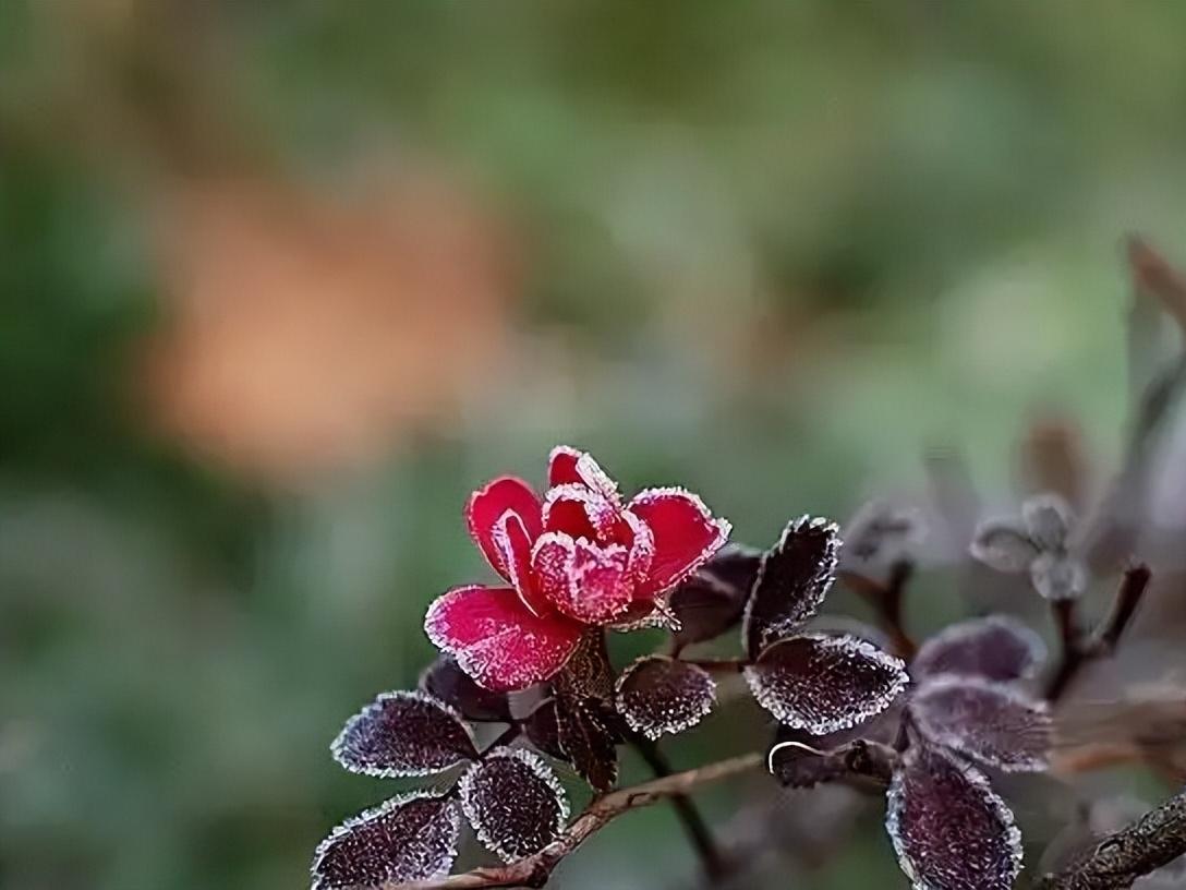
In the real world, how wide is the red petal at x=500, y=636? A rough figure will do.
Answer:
I'd estimate 1 cm.
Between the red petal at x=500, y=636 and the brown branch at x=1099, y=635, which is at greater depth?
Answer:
The brown branch is farther.
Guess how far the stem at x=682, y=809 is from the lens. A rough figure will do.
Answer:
Roughly 27 cm.
